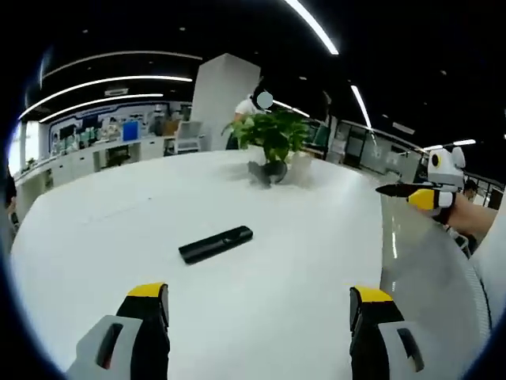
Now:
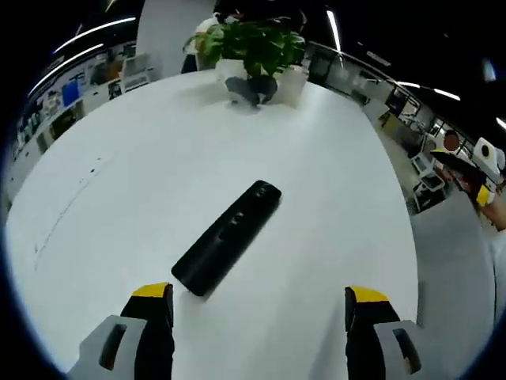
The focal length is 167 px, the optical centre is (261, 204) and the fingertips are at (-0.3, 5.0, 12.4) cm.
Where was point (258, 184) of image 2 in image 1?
[242, 227]
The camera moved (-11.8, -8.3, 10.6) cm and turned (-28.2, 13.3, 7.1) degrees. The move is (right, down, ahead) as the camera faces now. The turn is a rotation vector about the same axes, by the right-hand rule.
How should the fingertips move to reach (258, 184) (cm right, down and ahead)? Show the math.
In image 1: (242, 227)
Lens distortion: small
Without the rotation = (242, 227) rotated by (28.2, -13.3, -7.1) degrees = (196, 146)
Shift in x = 196 - 258 = -62 px
Pixels from centre = 196 - 261 = -65 px
Depth = (focal length * move right - pixels from centre * move ahead) / shift = (167 * (-11.8) - (-65) * 10.6) / (-62) = (-1970.6 - (-689)) / (-62) = -1281.6 / (-62) = 20.7 cm
Right of the camera = (x - centre x) * depth / focal length = (258 - 261) * 20.7 / 167 = -0.4 cm
Down from the camera = (y - centre y) * depth / focal length = (184 - 204) * 20.7 / 167 = -2.5 cm
From the fingertips = (right, down, depth) - fingertips = (-0.4, -2.5, 20.7) - (-0.3, 5.0, 12.4) = (-0.1, -7.5, 8.3) cm
Would the fingertips close on that exact spot? no
